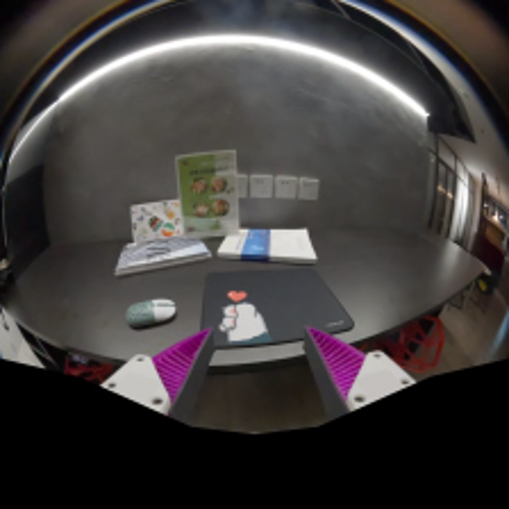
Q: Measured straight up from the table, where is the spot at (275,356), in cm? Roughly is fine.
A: Relative to the table, the height of the spot at (275,356) is 0 cm.
